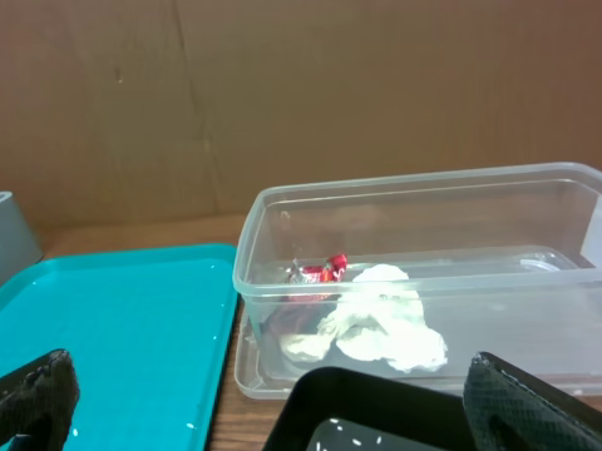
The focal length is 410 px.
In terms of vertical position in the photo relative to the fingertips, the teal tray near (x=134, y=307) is further up.
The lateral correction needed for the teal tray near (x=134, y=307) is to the left.
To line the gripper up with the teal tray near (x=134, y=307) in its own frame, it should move 149 mm left and 198 mm down.
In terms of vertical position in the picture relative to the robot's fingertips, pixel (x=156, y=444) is further down.
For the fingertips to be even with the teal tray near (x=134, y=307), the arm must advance 295 mm.
